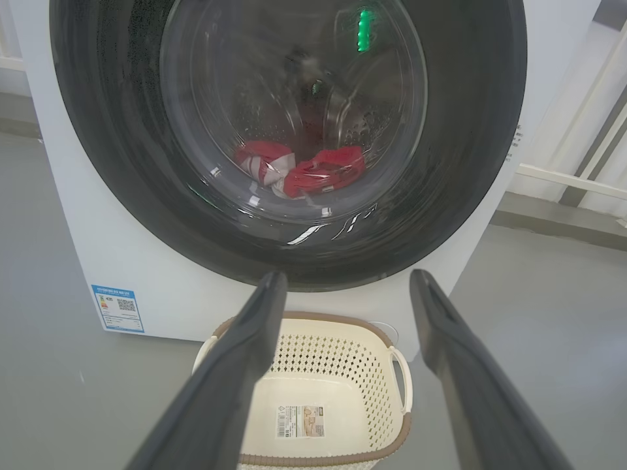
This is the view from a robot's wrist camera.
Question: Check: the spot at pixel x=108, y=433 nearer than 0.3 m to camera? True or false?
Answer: false

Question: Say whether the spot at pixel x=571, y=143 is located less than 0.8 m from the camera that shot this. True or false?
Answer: false

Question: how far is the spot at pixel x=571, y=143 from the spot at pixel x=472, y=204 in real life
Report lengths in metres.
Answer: Measured in 3D, the distance from the spot at pixel x=472, y=204 to the spot at pixel x=571, y=143 is 1.355 m.

